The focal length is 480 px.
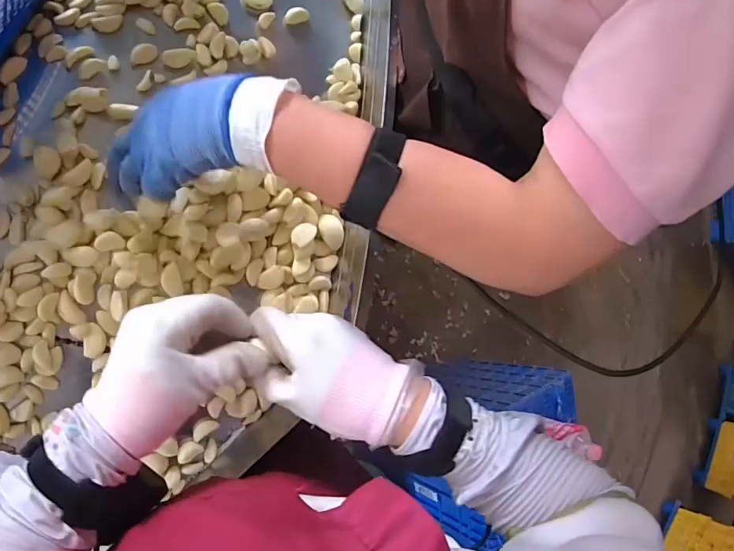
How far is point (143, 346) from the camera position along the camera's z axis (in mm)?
266

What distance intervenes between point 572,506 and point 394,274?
1.151m

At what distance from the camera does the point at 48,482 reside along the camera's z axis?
22.6cm

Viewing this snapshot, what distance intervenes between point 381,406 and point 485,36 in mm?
269

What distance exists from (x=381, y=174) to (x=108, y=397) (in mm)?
220

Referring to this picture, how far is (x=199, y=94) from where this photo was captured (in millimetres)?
309

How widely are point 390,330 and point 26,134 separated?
1.217 metres

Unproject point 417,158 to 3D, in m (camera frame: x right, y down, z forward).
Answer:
(0.034, -0.071, 0.293)

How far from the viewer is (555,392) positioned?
3.540ft

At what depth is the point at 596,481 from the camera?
1.026 feet

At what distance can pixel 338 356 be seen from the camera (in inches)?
12.08

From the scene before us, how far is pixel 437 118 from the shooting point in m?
0.454

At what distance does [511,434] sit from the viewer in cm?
32.5

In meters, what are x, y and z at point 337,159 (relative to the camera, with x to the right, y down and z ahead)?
(-0.016, -0.073, 0.300)

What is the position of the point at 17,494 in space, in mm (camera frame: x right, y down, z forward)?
(-206, 136, 212)

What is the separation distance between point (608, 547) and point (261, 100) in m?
0.326

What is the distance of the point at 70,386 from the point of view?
372mm
